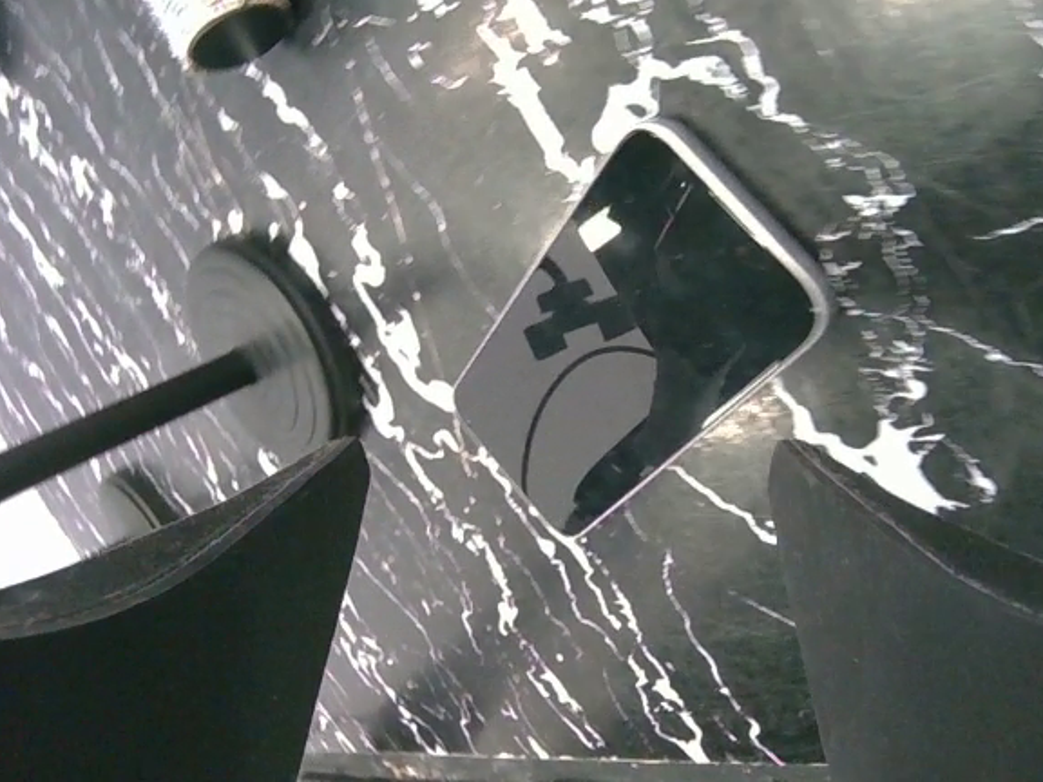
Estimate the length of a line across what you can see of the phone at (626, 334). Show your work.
Real span ≈ 7.1 cm
Opposite edges: (545, 252), (714, 423)
Span in pixels = √((714 − 545)² + (423 − 252)²) = 240 px
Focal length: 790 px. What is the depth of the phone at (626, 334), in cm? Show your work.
Distance from the camera = focal length × real span ÷ span in pixels = 790 × 7.1 ÷ 240 = 23.4 cm
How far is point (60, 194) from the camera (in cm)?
45.9
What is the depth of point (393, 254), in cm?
28.9
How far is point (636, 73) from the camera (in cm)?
19.9
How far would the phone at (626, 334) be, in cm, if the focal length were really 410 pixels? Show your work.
Distance from the camera = focal length × real span ÷ span in pixels = 410 × 7.1 ÷ 240 = 12.1 cm
